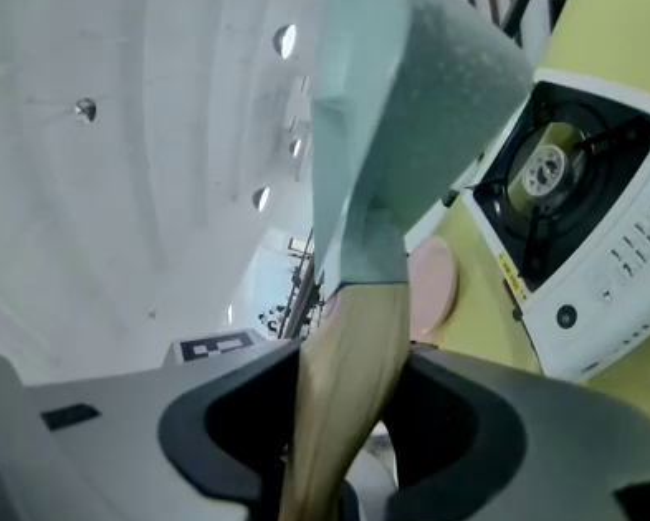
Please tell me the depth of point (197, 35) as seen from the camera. roughly 268 cm
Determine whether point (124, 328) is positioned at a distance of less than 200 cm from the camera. no
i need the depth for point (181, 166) roughly 413 cm
